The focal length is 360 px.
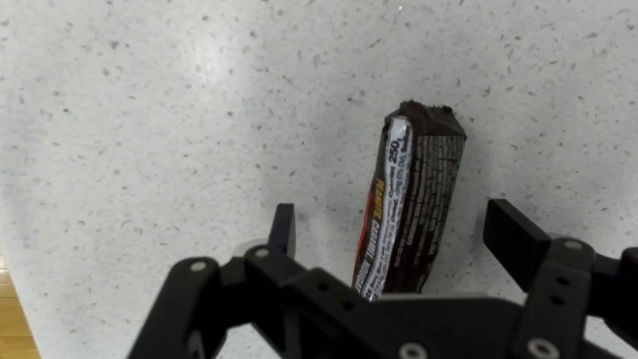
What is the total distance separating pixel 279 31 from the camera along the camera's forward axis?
5.69 inches

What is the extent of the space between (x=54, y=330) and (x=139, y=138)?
12.8 centimetres

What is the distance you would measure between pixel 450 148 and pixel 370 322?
8.8 cm

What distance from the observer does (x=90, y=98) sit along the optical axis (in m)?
0.15

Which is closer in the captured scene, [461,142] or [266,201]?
[461,142]

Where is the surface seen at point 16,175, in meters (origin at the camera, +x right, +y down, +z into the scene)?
(-0.139, 0.000, 0.165)

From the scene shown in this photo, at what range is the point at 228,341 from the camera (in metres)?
0.21

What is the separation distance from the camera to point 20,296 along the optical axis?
19.1 cm

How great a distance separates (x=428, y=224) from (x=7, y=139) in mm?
183

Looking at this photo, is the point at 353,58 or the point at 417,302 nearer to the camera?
the point at 417,302

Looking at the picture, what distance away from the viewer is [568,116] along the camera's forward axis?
16.1 cm

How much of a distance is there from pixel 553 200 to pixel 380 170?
9.3cm

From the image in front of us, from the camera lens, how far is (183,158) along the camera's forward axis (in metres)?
0.16

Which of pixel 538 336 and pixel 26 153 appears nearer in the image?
pixel 538 336

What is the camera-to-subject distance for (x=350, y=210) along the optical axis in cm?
17.7

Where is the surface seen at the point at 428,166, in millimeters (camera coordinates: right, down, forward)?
(41, -3, 140)

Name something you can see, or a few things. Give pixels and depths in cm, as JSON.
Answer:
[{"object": "dark brown wrapper", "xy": [413, 200], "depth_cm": 14.2}]

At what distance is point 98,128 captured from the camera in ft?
0.52
